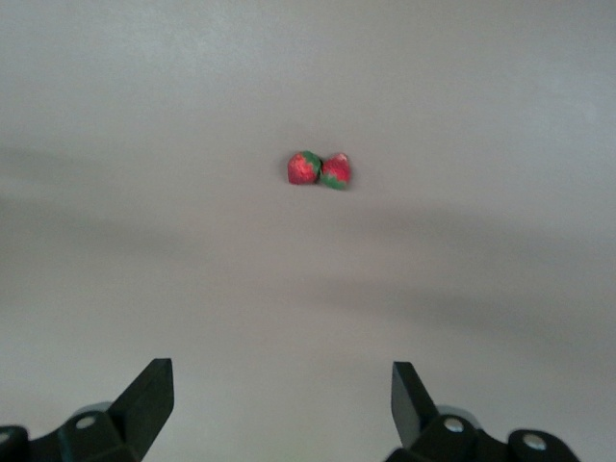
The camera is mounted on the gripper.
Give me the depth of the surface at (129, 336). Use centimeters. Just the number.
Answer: 46.4
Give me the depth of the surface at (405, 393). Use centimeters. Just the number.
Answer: 12.5
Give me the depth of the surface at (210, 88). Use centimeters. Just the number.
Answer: 37.3
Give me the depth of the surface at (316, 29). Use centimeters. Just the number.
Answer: 35.2
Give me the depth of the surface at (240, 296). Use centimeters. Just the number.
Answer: 44.0
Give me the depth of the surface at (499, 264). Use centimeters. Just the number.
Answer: 41.1
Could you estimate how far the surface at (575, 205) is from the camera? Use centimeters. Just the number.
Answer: 38.8
